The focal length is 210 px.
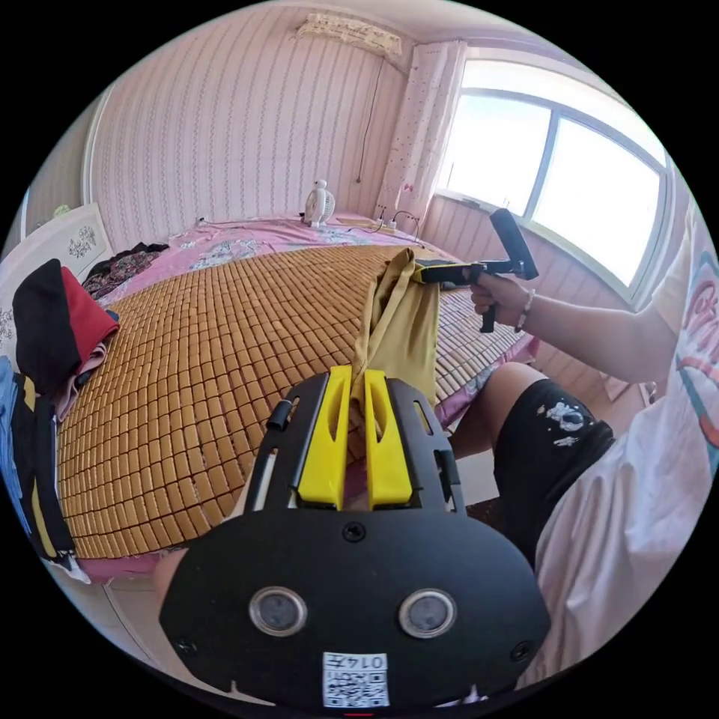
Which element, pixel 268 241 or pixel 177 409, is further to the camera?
pixel 268 241

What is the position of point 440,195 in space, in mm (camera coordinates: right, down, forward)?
(694, -1537, 1469)

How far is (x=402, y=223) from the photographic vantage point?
67.20 inches

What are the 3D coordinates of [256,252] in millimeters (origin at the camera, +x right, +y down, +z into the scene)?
(-470, -500, 781)

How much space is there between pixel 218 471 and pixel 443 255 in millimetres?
1408

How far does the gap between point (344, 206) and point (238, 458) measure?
2327mm

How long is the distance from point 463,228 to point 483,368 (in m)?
1.622

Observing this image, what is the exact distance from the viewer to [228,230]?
105.0 centimetres

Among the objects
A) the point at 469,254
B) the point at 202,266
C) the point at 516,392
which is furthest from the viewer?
the point at 469,254

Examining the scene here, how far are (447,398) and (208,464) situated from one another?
0.425 metres

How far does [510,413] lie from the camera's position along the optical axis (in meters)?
0.353

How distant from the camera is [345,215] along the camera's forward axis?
63.08 inches

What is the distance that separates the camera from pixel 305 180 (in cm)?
141.6

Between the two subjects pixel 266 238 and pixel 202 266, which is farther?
pixel 266 238

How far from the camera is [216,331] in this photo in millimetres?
412

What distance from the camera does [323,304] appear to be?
1.788 ft

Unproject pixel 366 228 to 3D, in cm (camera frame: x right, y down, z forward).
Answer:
(2.3, -96.3, 130.7)

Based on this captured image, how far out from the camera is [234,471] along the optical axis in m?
0.237

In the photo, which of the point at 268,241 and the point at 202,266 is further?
the point at 268,241

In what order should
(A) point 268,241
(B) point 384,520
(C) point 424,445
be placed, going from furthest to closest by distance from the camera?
1. (A) point 268,241
2. (C) point 424,445
3. (B) point 384,520

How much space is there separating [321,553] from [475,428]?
551mm

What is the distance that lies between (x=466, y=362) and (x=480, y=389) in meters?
0.078

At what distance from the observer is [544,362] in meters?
1.314
